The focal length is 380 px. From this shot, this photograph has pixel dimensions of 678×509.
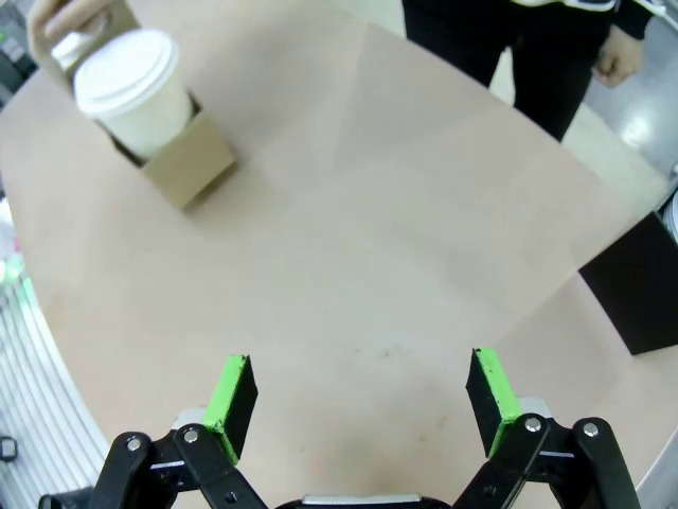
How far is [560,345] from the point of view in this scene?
1.034 ft

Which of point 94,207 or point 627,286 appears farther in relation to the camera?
point 94,207

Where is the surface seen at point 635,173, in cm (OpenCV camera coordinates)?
(127.2, -38.2, 128.0)

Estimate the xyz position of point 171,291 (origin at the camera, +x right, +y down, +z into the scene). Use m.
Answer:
(-0.178, 0.030, 0.382)

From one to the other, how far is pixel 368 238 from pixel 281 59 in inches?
11.28

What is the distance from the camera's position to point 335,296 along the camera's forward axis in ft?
1.176

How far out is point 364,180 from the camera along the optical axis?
15.44 inches

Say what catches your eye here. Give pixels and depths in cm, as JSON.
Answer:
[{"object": "carrier", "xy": [185, 167], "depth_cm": 35.6}, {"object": "cup", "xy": [132, 90], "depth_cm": 24.6}]

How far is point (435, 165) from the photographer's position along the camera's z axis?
15.27 inches

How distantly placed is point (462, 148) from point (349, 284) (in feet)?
0.628

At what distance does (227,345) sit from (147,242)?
159mm

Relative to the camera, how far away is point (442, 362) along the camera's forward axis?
327 mm

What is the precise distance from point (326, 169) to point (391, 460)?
0.966ft

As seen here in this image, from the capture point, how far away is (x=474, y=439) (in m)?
0.301

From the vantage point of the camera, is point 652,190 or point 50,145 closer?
point 50,145

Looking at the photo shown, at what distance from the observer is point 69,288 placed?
40.2 centimetres

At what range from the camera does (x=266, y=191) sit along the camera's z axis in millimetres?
403

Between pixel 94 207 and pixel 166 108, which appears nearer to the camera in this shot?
pixel 166 108
